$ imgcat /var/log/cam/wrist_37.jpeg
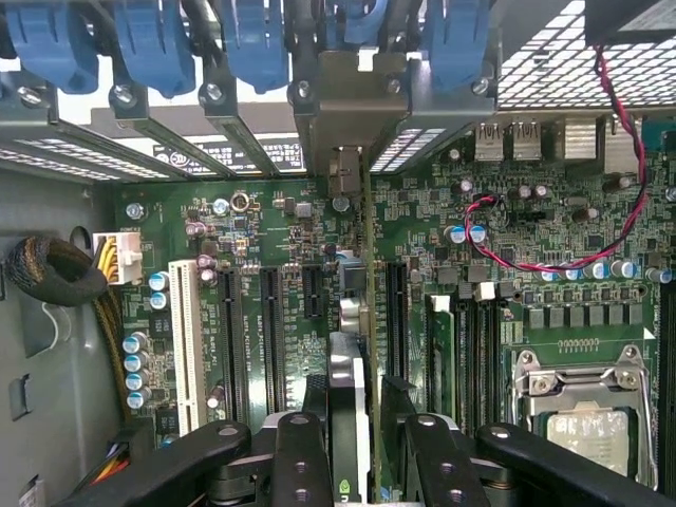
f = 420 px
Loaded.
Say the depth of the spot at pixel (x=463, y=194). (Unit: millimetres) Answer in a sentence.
Its depth is about 206 mm.
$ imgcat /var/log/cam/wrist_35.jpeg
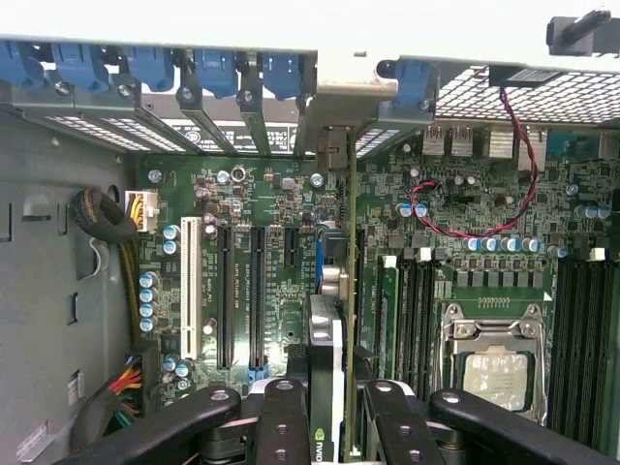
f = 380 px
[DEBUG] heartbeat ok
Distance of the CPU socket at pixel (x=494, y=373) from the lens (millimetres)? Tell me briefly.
Roughly 251 mm from the viewpoint.
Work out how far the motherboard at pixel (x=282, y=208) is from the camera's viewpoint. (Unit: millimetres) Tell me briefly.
241 mm, roughly.
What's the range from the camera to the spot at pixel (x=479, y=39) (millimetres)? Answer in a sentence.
The depth is 92 mm.
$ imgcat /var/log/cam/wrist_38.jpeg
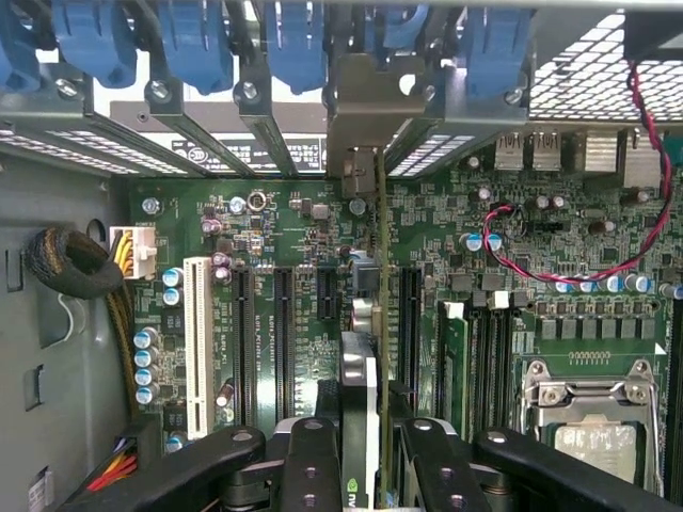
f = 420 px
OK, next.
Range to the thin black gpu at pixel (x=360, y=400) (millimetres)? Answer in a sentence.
Its depth is about 130 mm.
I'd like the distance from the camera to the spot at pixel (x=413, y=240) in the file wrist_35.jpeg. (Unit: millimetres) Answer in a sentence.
It's about 244 mm away.
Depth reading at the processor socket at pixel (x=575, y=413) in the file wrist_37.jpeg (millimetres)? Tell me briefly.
210 mm.
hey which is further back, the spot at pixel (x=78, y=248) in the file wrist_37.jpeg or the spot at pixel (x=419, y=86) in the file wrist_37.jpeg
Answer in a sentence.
The spot at pixel (x=78, y=248) in the file wrist_37.jpeg is deeper.
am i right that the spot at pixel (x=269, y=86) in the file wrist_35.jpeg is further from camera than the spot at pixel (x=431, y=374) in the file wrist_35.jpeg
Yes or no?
no
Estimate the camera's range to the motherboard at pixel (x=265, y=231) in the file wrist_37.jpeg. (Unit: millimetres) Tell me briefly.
Depth: 205 mm.
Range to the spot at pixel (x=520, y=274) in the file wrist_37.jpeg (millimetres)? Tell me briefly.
Depth: 210 mm.
